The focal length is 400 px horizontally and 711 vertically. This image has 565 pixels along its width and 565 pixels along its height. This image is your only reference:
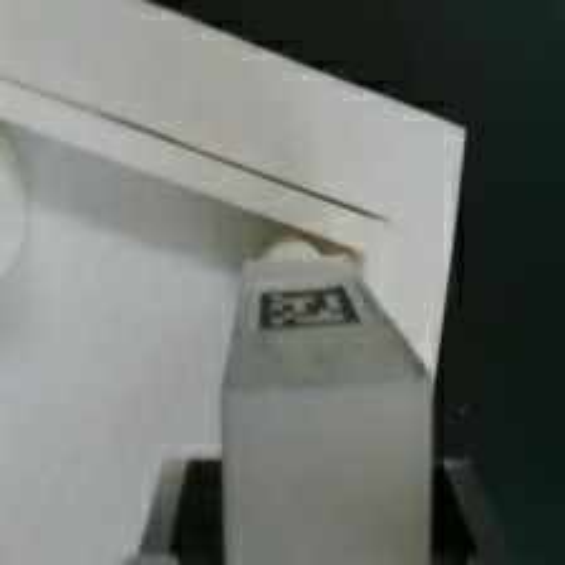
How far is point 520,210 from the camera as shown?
0.508 feet

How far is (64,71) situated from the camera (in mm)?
120

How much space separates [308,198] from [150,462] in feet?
0.283

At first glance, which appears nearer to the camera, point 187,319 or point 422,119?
point 422,119

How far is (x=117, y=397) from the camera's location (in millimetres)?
152

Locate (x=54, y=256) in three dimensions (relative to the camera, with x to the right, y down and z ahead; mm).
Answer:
(-86, -5, 148)

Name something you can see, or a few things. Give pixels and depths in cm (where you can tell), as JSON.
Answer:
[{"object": "tabletop", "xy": [127, 354], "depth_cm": 15.1}, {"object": "leg", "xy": [316, 417]}]

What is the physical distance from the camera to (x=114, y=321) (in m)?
0.150

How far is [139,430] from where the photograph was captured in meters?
0.153

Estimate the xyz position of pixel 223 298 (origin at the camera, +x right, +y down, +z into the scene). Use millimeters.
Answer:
(-24, 4, 151)

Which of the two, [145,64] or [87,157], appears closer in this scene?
[145,64]

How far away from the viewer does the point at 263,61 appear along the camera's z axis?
0.120 metres

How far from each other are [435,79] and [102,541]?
0.162 m

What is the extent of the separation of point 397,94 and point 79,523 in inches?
6.01

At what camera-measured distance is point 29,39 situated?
0.120 m

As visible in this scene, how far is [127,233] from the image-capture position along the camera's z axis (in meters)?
0.148

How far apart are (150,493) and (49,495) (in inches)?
1.51

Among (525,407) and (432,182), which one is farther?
(525,407)
